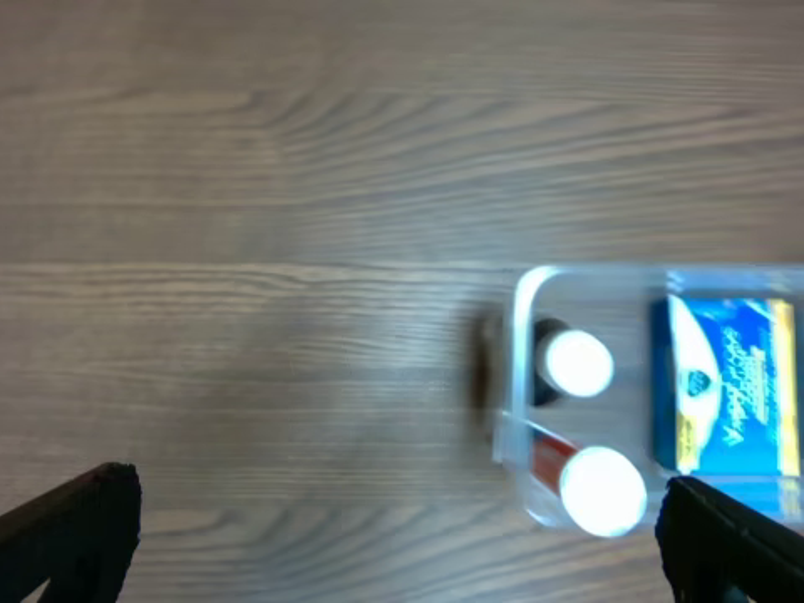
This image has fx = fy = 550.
(1) Estimate the width of the blue box at (724, 387): is it above 36 millimeters?
a: Yes b: No
Solution: a: Yes
(2) Which way along the image's horizontal axis does the blue box at (724, 387) need to go to meet the container at (598, 295)? Choose left or right.
a: left b: right
Solution: a: left
(3) Which way in the image, up or down, should the robot move the blue box at (724, 387) to put it at the container at (598, 295)?
a: down b: up
Solution: b: up
